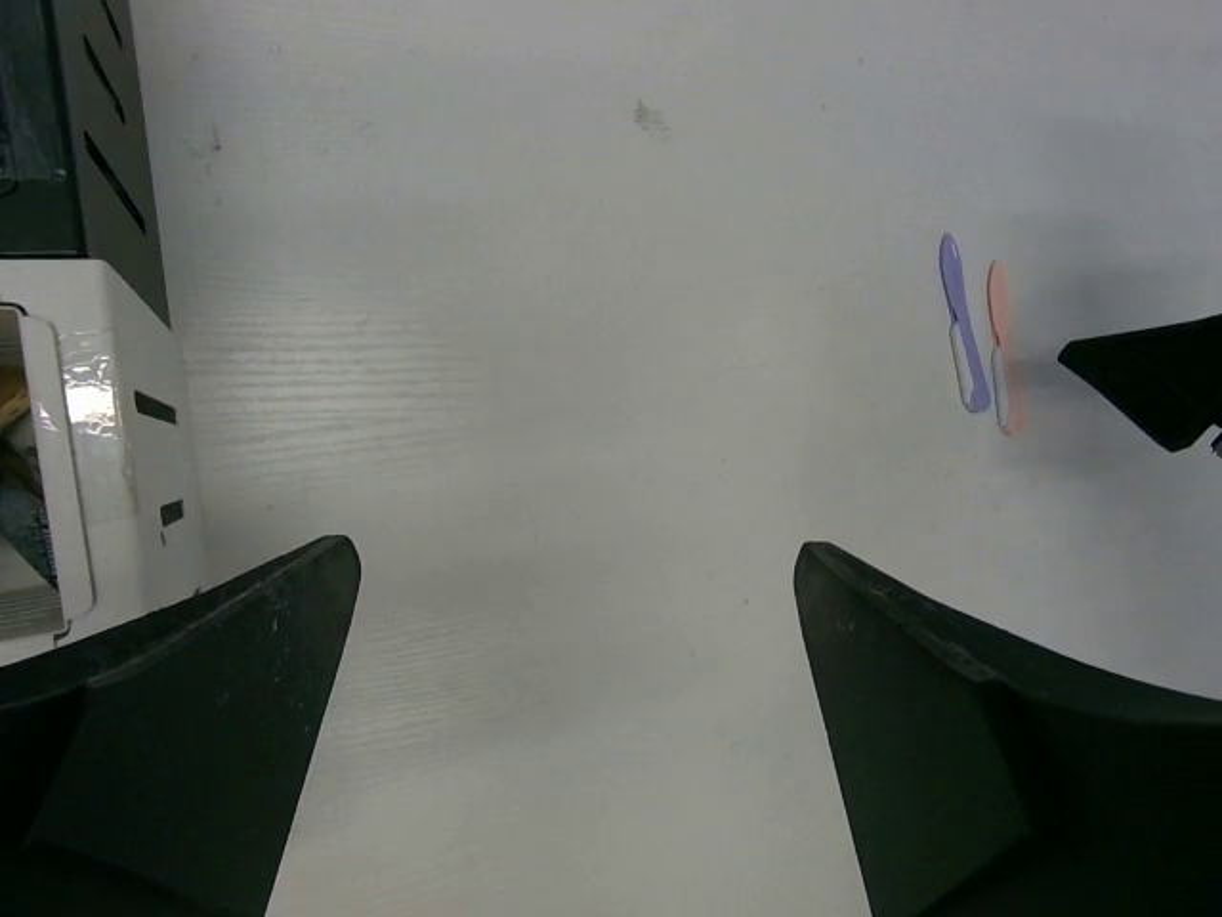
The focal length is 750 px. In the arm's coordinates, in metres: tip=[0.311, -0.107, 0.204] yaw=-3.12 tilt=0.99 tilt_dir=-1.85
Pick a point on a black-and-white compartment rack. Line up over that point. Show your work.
Black-and-white compartment rack: pixel (86, 287)
Where the gripper would land: (418, 525)
Offset right in the image ≈ -0.097 m
Offset up in the image ≈ 0.058 m
Image right, in the arm's axes = (cos(yaw), sin(yaw)) = (cos(-3.12), sin(-3.12)) = (-1.000, -0.022)
Image up, in the arm's axes = (-sin(yaw), cos(yaw)) = (0.022, -1.000)
Move = offset right × image right + offset up × image up = -0.097 × (-1.000, -0.022) + 0.058 × (0.022, -1.000) = (0.098, -0.056) m
Target = tip + move = (0.311, -0.107) + (0.098, -0.056) = (0.409, -0.163) m
Length of the move = √(0.098² + (-0.056)²) = 0.113 m
Already lined up (within 0.02 m)? 0.113 ≥ 0.02, so no
